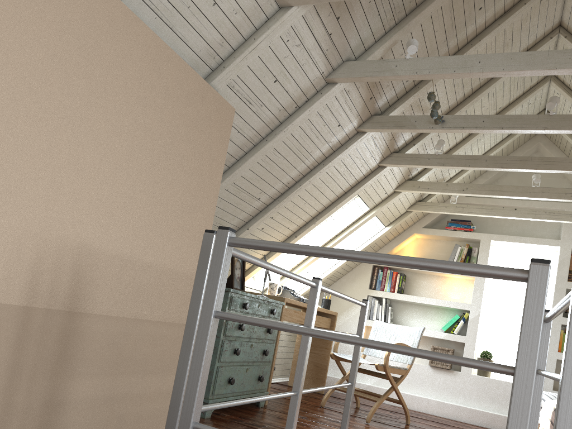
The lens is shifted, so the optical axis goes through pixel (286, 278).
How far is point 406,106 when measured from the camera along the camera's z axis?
304 centimetres

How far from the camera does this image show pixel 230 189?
2.87 meters

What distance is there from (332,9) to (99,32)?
3.54ft

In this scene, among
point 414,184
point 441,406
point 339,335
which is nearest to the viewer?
point 339,335

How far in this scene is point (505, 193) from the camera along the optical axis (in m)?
3.77

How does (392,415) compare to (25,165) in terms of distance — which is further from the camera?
(392,415)

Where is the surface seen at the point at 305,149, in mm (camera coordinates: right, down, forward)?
(119, -770, 2946)

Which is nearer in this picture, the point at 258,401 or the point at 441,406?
the point at 258,401

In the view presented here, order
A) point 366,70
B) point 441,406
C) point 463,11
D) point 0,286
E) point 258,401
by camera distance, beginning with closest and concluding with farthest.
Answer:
point 0,286, point 258,401, point 366,70, point 463,11, point 441,406

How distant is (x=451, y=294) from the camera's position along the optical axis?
509 cm

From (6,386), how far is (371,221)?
3.92 metres

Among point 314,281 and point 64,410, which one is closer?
point 64,410

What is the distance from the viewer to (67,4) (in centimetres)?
139

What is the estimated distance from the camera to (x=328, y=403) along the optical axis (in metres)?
4.24

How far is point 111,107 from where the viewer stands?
5.21 ft

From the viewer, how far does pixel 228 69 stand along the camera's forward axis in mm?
2059

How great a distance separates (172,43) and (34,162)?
2.64ft

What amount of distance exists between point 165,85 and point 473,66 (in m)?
1.36

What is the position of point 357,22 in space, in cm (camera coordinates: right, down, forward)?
(33, -119, 228)

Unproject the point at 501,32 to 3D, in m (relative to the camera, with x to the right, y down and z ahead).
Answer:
(1.31, -1.49, 2.98)

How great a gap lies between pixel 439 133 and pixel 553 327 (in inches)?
85.5

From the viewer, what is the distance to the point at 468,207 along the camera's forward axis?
14.6ft

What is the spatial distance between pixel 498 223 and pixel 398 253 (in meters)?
1.04
